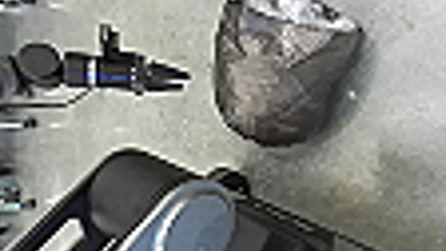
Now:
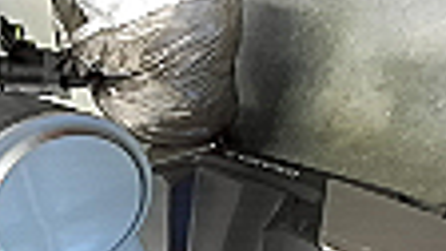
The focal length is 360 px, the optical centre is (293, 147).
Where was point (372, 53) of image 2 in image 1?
[372, 147]
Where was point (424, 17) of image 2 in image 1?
[412, 131]
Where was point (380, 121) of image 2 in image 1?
[372, 197]
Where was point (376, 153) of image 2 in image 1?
[367, 221]
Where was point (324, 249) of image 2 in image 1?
out of view
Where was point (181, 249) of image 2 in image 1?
out of view
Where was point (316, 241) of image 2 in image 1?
out of view
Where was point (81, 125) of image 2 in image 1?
[212, 188]
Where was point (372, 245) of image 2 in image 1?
out of view
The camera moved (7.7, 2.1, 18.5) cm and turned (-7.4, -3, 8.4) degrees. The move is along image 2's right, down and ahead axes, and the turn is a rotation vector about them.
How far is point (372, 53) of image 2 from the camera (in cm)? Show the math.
Same point in image 1: (372, 147)
Lens distortion: small
Without the rotation = (372, 147) rotated by (7.4, 3, -8.4) degrees = (389, 87)
Disparity in y = 87 - 53 = 34 px
Pixels from centre = 87 - 147 = -60 px
Depth = (focal length * move down - pixels from centre * move ahead) / disparity = (360 * 2.1 - (-60) * 18.5) / 34 = (756 - (-1110)) / 34 = 1866 / 34 = 54.9 cm
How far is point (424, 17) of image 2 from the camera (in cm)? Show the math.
Same point in image 1: (412, 131)
Lens distortion: small
Without the rotation = (412, 131) rotated by (7.4, 3, -8.4) degrees = (428, 64)
Disparity in y = 64 - 17 = 47 px
Pixels from centre = 64 - 147 = -83 px
Depth = (focal length * move down - pixels from centre * move ahead) / disparity = (360 * 2.1 - (-83) * 18.5) / 47 = (756 - (-1535.5)) / 47 = 2291.5 / 47 = 48.8 cm
